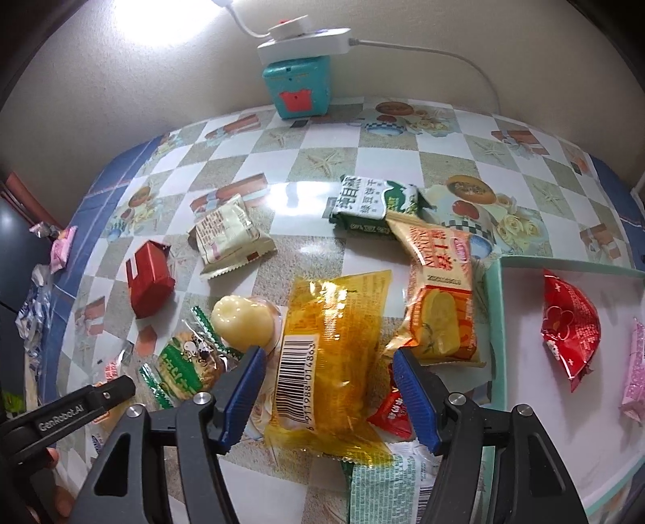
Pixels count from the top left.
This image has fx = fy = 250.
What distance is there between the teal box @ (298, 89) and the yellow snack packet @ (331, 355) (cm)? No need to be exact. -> 31 centimeters
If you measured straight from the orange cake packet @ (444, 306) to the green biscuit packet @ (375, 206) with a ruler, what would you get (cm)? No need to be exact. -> 9 centimeters
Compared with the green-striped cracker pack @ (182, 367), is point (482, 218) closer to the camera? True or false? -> False
